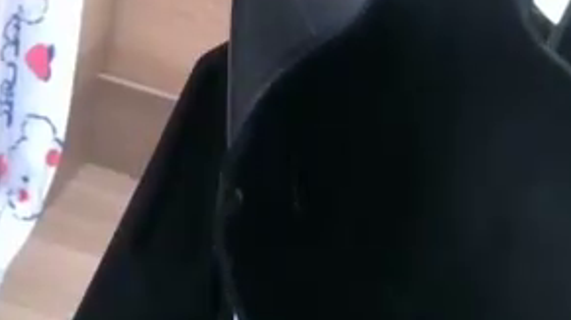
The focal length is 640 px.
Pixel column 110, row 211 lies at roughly 87.2 cm from the camera.
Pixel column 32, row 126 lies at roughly 50.0 cm from the camera.
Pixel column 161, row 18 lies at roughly 85.6 cm from the camera.
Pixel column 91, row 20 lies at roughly 79.3 cm from the camera.
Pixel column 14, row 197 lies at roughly 52.0 cm from the camera.
